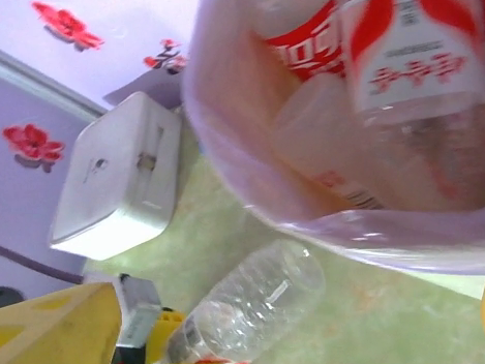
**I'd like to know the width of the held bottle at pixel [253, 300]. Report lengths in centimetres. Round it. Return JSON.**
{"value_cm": 8}

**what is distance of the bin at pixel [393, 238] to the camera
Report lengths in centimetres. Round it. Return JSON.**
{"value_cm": 11}

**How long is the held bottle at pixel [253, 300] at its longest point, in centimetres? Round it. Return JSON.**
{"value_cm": 15}

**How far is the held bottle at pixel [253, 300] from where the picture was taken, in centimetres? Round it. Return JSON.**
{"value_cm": 35}

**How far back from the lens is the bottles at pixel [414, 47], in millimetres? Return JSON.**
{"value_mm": 160}

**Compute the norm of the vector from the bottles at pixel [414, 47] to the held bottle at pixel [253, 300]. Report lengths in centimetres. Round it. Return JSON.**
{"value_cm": 27}

